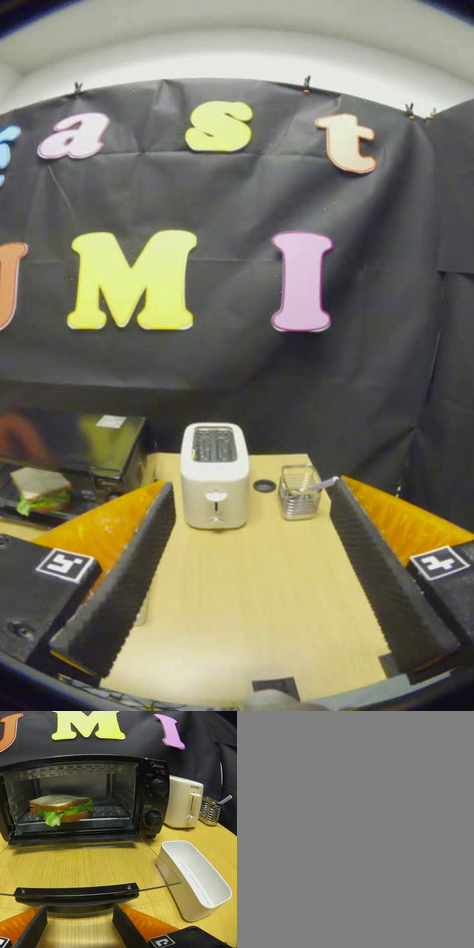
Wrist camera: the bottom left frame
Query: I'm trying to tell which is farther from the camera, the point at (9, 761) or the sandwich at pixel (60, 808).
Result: point at (9, 761)
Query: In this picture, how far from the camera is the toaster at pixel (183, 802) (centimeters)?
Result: 34.8
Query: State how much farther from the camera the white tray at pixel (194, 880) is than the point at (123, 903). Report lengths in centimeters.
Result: 5.1
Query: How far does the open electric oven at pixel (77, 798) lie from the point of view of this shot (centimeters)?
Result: 28.1
